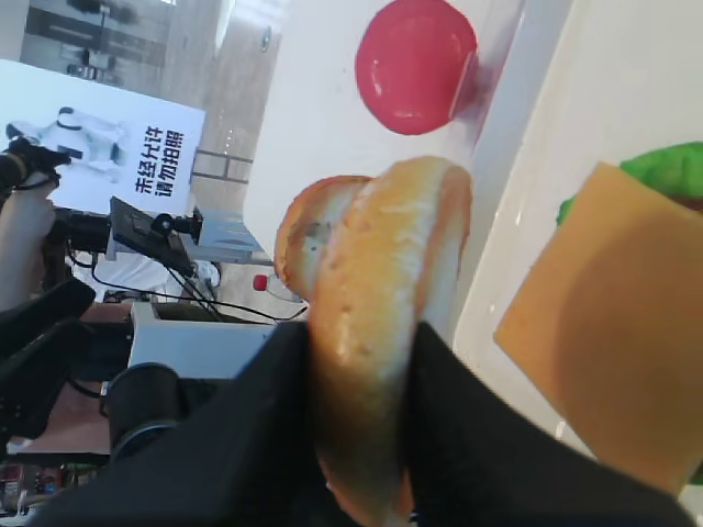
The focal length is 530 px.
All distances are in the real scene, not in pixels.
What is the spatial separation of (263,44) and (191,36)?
6.589 feet

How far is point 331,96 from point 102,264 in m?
1.200

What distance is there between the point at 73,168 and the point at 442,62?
2.522m

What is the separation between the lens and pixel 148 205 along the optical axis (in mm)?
2620

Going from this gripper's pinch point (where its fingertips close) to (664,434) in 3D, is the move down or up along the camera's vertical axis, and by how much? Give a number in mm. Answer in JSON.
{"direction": "down", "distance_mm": 32}

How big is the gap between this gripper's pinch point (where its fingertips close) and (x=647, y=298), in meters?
0.111

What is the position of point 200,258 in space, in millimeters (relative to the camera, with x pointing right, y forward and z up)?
(-378, 1316, -30)

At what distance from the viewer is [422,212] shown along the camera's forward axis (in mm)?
112

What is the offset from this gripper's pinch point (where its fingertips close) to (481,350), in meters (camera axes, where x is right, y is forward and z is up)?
(0.075, 0.195, -0.036)

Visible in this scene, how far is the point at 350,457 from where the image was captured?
0.356 feet

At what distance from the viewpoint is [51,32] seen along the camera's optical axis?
15.816ft

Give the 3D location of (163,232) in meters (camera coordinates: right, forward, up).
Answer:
(-0.421, 1.182, 0.031)

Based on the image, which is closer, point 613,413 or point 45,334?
point 613,413

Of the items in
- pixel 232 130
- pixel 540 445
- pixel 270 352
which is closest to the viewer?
pixel 540 445

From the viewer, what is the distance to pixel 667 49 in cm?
23.5

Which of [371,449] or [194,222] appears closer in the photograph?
[371,449]

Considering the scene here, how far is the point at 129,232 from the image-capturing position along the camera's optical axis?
1.093 m

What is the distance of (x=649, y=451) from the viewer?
167 mm

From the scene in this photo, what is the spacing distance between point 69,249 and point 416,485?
1538 mm

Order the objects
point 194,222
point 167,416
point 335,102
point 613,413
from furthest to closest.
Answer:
1. point 194,222
2. point 335,102
3. point 167,416
4. point 613,413

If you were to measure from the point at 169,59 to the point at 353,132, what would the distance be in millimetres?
5468

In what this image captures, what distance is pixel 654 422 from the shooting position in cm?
16.8

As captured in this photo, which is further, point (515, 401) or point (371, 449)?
point (515, 401)

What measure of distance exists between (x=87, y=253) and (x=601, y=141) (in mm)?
1470

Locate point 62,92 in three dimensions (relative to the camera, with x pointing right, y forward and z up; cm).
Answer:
(-125.5, 231.9, 66.0)

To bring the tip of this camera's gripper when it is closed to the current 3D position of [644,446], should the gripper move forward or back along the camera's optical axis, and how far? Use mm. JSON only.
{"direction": "forward", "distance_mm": 47}

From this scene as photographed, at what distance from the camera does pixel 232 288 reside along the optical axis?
3.346m
